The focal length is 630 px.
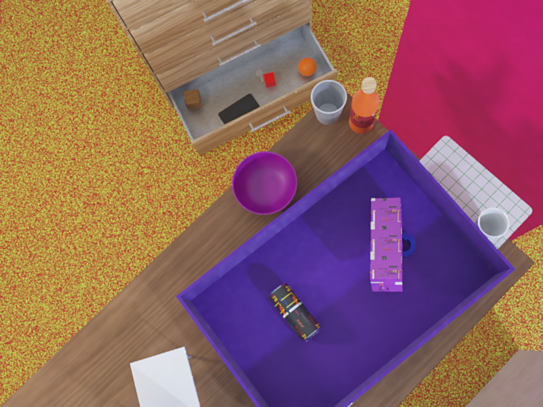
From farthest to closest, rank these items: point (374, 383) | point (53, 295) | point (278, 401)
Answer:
point (53, 295) > point (278, 401) > point (374, 383)

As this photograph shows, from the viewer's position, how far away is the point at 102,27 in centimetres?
260.8

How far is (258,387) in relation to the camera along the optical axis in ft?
4.629

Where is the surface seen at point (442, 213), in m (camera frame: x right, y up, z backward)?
(0.398, -0.023, -1.463)

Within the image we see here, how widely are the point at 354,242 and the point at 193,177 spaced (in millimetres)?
1108

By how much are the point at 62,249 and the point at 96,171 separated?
328mm

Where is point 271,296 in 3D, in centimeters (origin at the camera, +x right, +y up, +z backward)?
(-0.1, -21.0, -141.1)

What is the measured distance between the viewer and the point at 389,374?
1.401 meters

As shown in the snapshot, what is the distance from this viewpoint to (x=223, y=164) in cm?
244.1

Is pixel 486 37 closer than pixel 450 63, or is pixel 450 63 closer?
pixel 486 37

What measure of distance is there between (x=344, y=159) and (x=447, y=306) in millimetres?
417

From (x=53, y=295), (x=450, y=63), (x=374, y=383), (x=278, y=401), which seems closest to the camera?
(x=374, y=383)

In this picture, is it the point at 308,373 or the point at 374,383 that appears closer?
the point at 374,383

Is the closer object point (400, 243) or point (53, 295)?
point (400, 243)

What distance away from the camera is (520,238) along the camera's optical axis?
7.546ft

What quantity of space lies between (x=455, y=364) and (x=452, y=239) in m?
0.936

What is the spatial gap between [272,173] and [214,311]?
1.164 ft

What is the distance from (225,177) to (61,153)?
0.667m

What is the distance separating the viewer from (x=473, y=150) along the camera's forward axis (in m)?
1.907

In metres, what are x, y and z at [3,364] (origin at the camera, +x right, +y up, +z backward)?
(-0.997, -0.599, -2.330)

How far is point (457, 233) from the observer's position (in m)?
1.456

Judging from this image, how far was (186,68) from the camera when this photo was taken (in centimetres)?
224.6

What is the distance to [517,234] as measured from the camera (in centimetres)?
213.9
